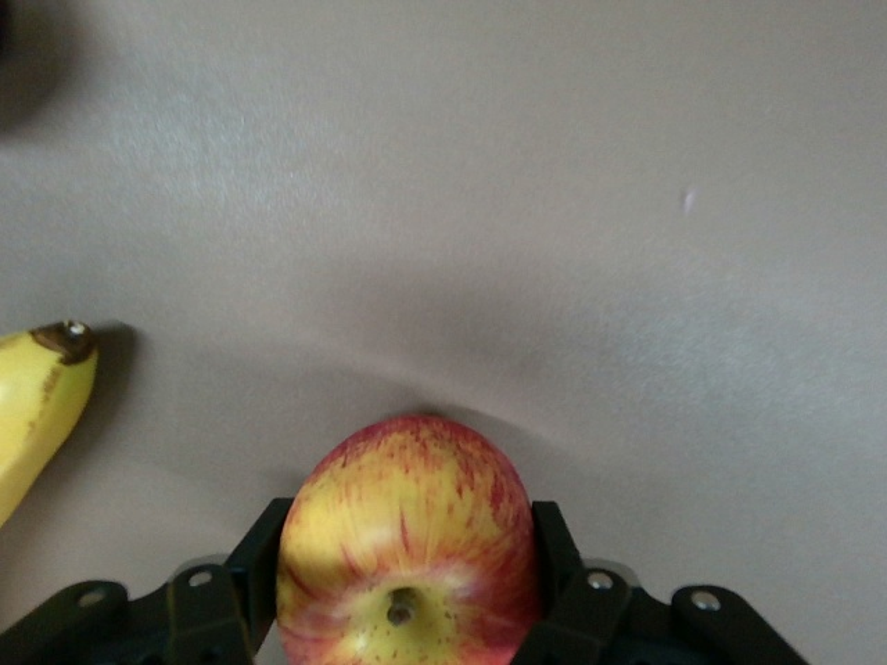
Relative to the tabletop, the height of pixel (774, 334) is 0.0 cm.
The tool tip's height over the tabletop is 2.8 cm.
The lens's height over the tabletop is 18.0 cm.
